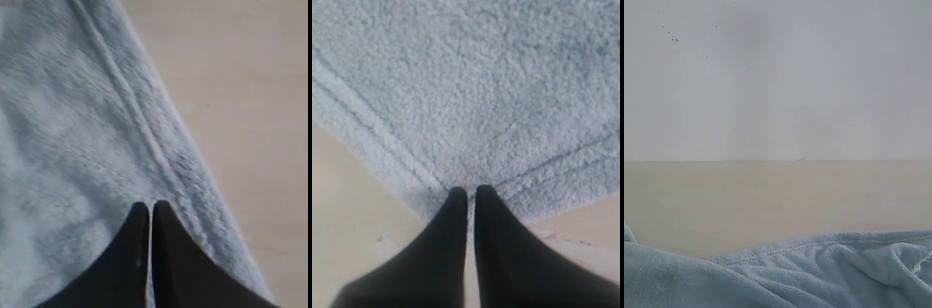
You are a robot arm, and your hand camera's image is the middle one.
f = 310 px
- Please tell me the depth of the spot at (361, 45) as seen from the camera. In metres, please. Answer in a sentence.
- The spot at (361, 45) is at a depth of 0.101 m.
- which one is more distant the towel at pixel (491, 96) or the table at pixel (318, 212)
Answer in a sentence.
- As for the towel at pixel (491, 96) and the table at pixel (318, 212), the farther away is the table.
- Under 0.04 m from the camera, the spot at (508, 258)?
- No.
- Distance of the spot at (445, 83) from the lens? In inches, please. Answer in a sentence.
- In this image, the depth of the spot at (445, 83) is roughly 4.1 in.
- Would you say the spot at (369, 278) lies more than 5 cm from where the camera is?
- Yes.
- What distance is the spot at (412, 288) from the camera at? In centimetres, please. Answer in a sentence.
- The range from the camera to the spot at (412, 288) is 5.5 cm.
